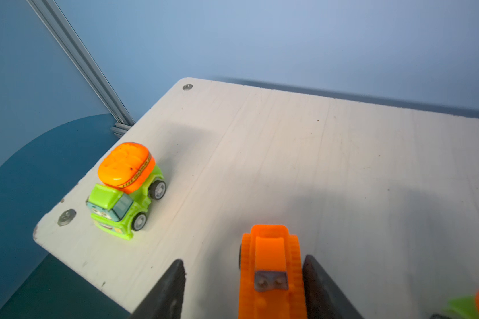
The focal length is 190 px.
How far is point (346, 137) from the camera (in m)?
0.150
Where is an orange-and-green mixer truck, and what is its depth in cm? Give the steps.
Position in the image: (118, 201)
Endpoints: (100, 228), (149, 152)
Size in pixels = √((149 - 100)² + (228 - 152)²) = 90 px
Actual size ≈ 5.3 cm
Distance = focal length × actual size / size in pixels = 190 × 5.3 / 90 = 11.2 cm
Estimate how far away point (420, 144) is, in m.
0.138
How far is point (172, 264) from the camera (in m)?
0.087
